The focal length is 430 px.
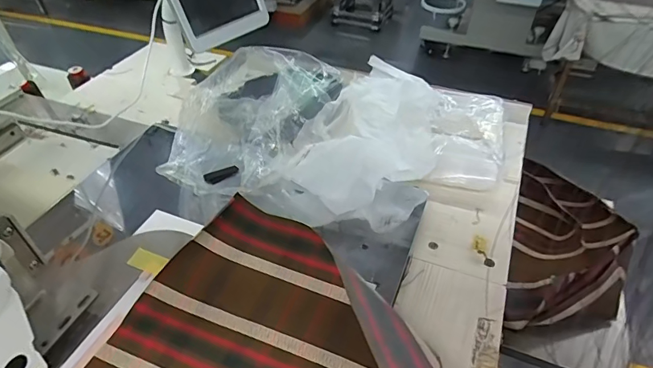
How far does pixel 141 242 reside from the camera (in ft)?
1.671

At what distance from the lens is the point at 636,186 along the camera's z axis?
2062 millimetres

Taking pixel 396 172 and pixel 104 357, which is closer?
pixel 104 357

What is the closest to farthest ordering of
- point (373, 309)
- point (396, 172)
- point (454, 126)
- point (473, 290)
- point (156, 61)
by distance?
1. point (373, 309)
2. point (473, 290)
3. point (396, 172)
4. point (454, 126)
5. point (156, 61)

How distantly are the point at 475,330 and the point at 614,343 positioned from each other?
1.959ft

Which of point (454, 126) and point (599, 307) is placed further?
point (599, 307)

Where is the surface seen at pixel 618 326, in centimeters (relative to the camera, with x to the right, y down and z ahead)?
(58.0, 28.2, 84.9)

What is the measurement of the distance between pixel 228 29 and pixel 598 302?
2.834ft

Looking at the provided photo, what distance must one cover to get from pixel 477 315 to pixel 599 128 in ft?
8.225

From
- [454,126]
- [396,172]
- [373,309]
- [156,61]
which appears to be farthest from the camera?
[156,61]

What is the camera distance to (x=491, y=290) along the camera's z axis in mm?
491

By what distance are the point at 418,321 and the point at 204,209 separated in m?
0.310

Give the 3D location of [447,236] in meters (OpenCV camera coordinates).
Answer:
(0.156, 0.068, 0.550)

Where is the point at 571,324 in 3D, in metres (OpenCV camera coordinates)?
(0.480, 0.277, 0.838)

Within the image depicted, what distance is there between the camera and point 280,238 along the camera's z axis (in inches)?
19.46

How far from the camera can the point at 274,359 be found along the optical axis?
1.329 feet

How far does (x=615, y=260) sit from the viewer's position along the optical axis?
893mm

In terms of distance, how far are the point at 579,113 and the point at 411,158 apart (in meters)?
2.426

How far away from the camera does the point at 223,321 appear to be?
1.426ft

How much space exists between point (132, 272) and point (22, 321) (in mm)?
188

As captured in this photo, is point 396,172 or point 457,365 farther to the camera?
point 396,172

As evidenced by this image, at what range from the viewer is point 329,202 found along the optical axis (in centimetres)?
56.4

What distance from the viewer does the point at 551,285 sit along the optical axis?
795 millimetres
